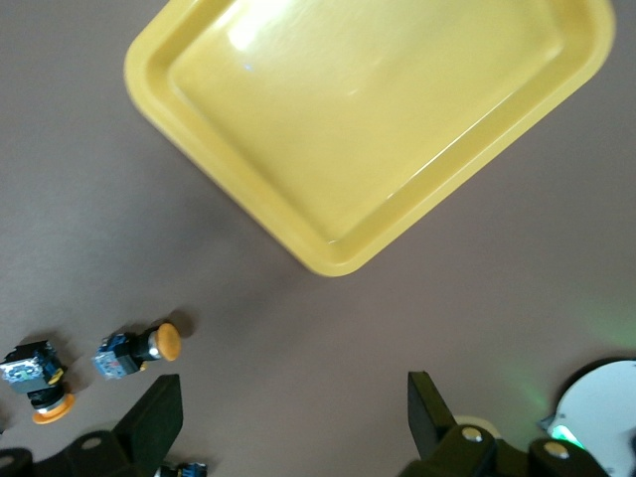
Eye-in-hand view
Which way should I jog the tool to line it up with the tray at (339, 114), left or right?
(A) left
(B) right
B

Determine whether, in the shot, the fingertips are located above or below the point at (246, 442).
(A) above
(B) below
A

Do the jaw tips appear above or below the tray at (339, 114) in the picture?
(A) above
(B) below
B

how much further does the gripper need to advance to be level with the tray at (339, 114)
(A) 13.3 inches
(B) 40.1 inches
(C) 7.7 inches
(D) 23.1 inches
C

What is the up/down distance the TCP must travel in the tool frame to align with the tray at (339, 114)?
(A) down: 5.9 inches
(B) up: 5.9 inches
B

